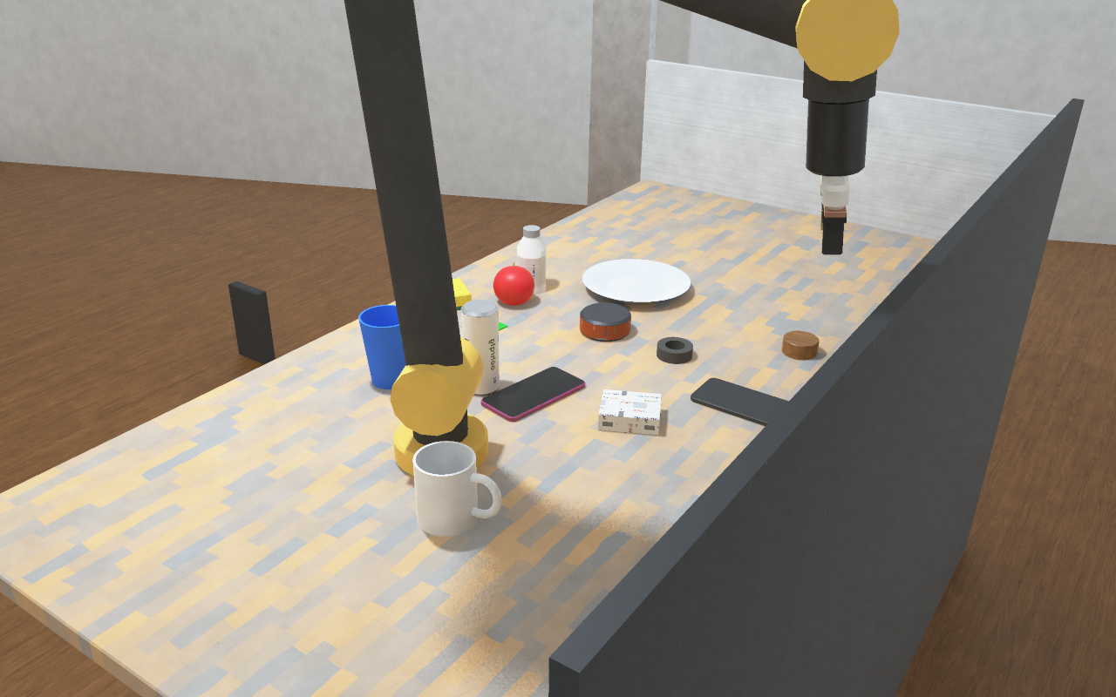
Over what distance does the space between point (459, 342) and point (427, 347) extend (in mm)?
45

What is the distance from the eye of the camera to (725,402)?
1.38m

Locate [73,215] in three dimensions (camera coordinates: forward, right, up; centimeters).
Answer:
(417.2, -210.9, 57.9)

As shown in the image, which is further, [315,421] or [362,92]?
[315,421]

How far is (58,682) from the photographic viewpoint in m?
1.85

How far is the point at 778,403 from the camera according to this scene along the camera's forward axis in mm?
1380

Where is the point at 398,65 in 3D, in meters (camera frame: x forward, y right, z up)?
(1.010, -0.169, 0.298)

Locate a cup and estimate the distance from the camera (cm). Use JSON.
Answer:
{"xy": [383, 344], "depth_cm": 137.4}

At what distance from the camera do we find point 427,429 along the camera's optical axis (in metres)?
1.19

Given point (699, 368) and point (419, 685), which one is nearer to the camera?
point (419, 685)

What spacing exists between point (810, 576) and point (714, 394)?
0.50m

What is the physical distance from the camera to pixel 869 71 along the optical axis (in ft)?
2.99

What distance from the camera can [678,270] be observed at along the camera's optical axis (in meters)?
1.78

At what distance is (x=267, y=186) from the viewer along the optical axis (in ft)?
15.00

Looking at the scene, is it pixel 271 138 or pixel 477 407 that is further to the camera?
pixel 271 138

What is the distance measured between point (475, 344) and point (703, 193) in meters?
1.06

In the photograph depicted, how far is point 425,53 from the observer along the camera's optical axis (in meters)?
4.21

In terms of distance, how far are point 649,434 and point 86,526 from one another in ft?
2.33
